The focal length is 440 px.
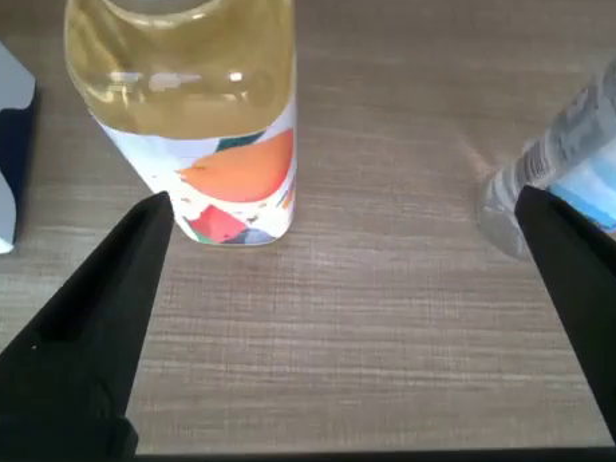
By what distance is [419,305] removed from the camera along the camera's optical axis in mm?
238

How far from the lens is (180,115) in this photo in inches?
4.46

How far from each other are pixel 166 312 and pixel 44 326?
0.523 feet

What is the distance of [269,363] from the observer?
0.223 meters

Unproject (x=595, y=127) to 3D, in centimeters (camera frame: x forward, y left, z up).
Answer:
(15.7, -10.5, 3.8)

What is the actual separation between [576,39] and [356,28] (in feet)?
0.541

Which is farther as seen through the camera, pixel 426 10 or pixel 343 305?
pixel 426 10

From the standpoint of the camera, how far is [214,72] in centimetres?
10.8

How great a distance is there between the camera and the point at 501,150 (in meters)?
0.278

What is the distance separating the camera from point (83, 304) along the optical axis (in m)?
0.080

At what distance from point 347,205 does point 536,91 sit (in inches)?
6.41

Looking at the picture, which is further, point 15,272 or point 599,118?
point 15,272

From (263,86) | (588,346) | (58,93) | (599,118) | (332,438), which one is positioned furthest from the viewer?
(58,93)

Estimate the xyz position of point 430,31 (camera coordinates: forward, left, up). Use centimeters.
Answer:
(31.2, -8.9, 14.5)

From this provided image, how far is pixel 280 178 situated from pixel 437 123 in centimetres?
15.8

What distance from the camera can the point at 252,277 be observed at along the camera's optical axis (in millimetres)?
238

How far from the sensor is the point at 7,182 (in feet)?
0.720

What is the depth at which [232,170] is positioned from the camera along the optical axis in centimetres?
14.2

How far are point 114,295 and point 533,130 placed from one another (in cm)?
28.7

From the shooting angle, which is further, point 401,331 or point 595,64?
point 595,64

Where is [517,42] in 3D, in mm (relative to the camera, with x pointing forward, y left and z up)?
(313, -153, 138)

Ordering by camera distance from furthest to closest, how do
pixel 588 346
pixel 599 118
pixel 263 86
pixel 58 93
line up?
pixel 58 93 > pixel 599 118 > pixel 263 86 > pixel 588 346

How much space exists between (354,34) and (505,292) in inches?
7.91
